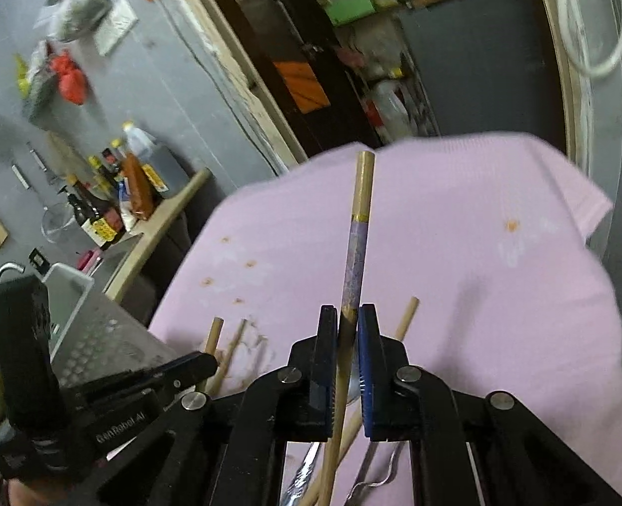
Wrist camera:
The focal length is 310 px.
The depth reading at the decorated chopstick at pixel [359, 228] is 119mm.
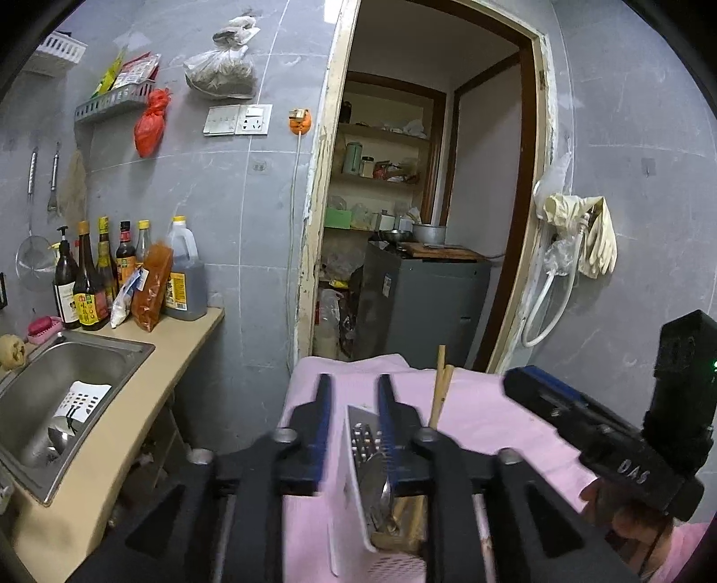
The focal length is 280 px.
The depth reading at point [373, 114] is 1670mm.
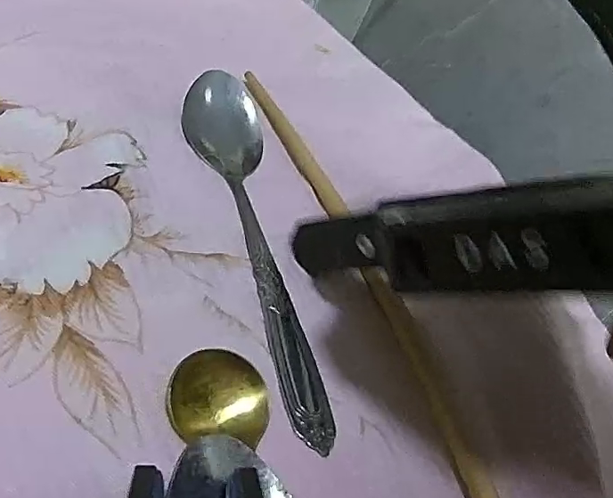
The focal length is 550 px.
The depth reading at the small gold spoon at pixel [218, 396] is 134mm.
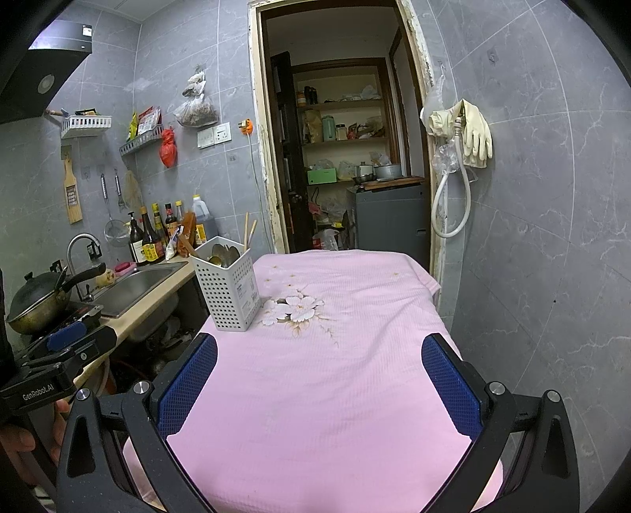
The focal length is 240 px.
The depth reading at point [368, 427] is 236mm.
